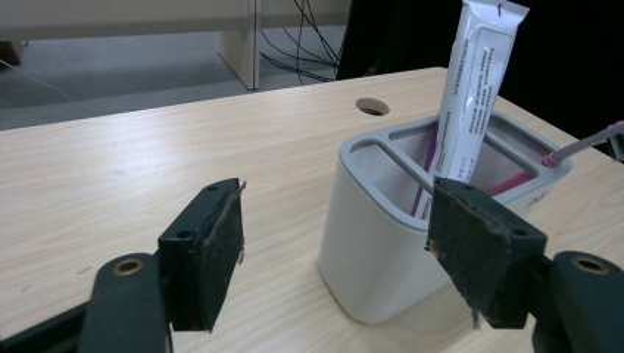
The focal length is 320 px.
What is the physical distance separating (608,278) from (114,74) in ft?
6.638

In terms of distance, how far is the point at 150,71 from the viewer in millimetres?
1741

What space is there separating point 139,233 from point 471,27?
10.85 inches

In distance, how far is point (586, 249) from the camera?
0.312 meters

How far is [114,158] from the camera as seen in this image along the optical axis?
30.6 centimetres

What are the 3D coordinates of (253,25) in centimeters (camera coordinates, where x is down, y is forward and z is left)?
(-72.0, 151.5, 27.8)

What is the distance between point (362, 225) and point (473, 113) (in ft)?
0.345

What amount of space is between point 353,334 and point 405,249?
3.73 inches

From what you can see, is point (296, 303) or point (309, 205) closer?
point (296, 303)

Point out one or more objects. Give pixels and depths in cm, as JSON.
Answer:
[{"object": "white tube", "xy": [477, 81], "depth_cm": 20.0}, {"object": "pink-handled toothbrush", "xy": [582, 147], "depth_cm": 17.6}]

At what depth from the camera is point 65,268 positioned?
0.721 feet

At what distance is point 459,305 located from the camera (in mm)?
245

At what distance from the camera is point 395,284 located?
18.1 centimetres

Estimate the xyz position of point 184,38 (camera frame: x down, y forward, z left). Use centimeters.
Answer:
(-92.2, 212.3, 85.2)

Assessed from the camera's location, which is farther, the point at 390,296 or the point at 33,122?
the point at 33,122

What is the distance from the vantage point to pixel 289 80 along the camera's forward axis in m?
1.850

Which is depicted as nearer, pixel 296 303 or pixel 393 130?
pixel 393 130

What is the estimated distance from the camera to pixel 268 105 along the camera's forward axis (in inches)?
16.74
